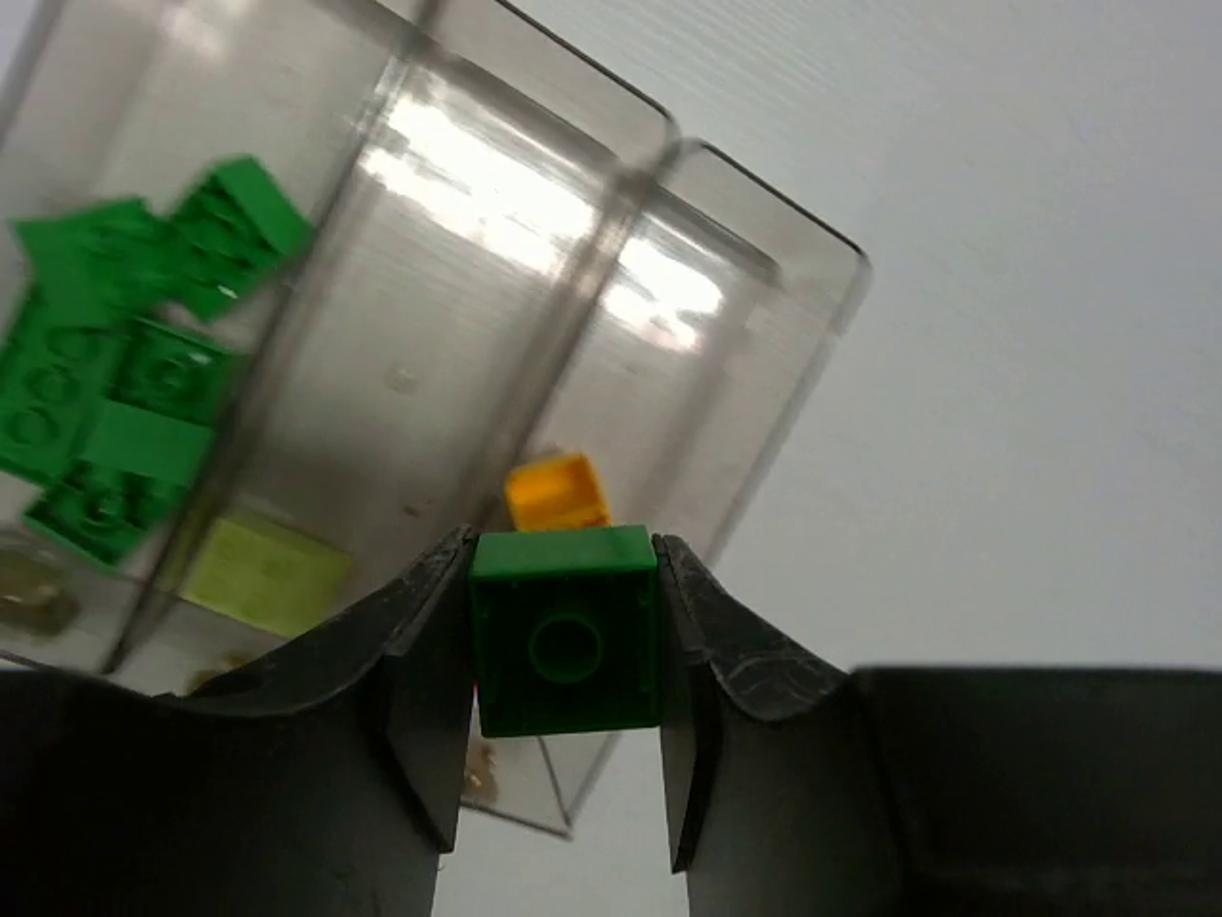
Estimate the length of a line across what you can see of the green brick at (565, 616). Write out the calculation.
Actual size ≈ 3.5 cm
Edge pixels: (560, 531), (572, 730)
Size in the image = √((572 - 560)² + (730 - 531)²) = 199 px
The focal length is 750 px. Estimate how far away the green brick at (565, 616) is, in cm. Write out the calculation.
Distance from the camera = focal length · actual size / size in the image = 750 · 3.5 / 199 = 13.2 cm
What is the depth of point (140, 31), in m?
0.239
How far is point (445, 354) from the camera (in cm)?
28.1
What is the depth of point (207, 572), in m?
0.256
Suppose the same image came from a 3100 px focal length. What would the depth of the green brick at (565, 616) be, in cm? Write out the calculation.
Distance from the camera = focal length · actual size / size in the image = 3100 · 3.5 / 199 = 54.5 cm
